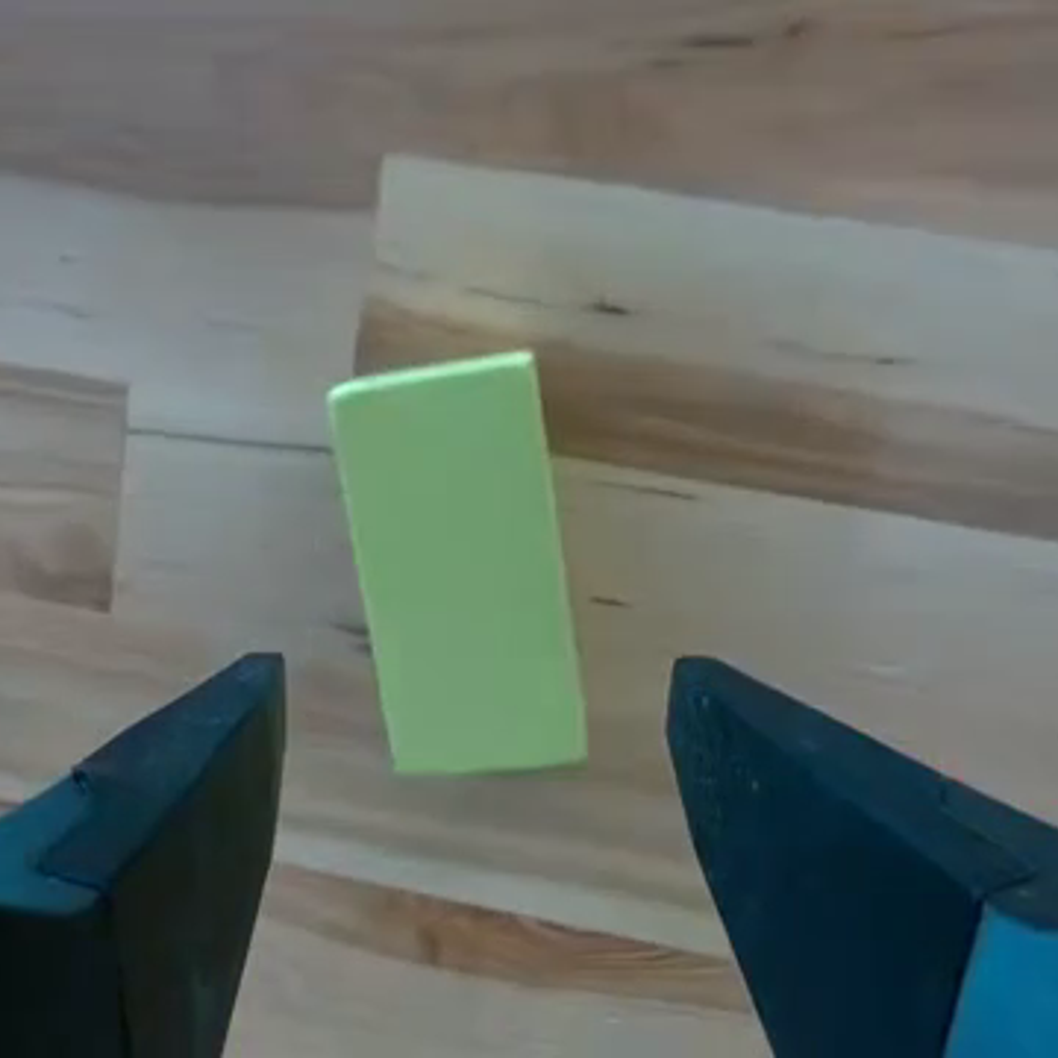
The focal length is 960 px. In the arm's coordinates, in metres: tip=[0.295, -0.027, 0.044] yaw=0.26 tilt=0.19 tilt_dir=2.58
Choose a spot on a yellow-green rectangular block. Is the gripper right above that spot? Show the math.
Yellow-green rectangular block: pixel (459, 565)
Spot straight below the gripper: (504, 617)
Gap right in the image ≈ -0.006 m
Gap up in the image ≈ 0.007 m
Image right, in the arm's axes = (cos(yaw), sin(yaw)) = (cos(0.26), sin(0.26)) = (0.966, 0.257)
Image up, in the arm's axes = (-sin(yaw), cos(yaw)) = (-0.257, 0.966)
Move = gap right × image right + gap up × image up = -0.006 × (0.966, 0.257) + 0.007 × (-0.257, 0.966) = (-0.008, 0.005) m
New position = tip + move = (0.295, -0.027) + (-0.008, 0.005) = (0.287, -0.022) m
Distance to move = √((-0.008)² + 0.005²) = 0.009 m
Lined up (within 0.02 m)? 0.009 < 0.02, so yes
